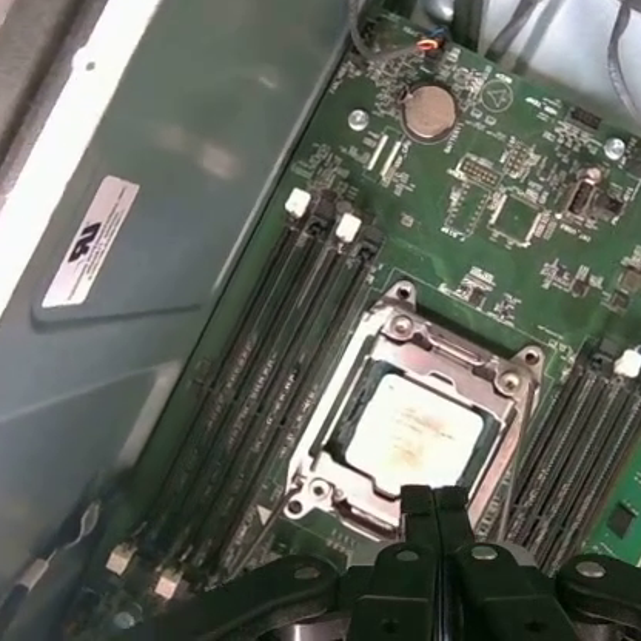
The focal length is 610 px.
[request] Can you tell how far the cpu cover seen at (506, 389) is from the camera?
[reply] Roughly 231 mm.
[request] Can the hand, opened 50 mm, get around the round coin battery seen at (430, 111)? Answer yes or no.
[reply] yes
